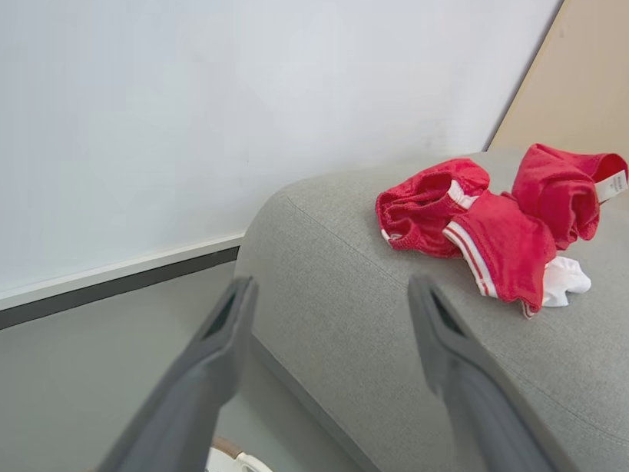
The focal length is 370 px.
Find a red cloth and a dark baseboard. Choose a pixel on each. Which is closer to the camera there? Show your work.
Red cloth: pixel (559, 174), depth: about 40.5 cm
Dark baseboard: pixel (17, 314), depth: about 58.9 cm
Depths: 40.5 < 58.9
Closer: red cloth
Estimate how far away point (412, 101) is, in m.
1.048
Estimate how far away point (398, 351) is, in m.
0.418
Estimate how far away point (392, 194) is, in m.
0.484
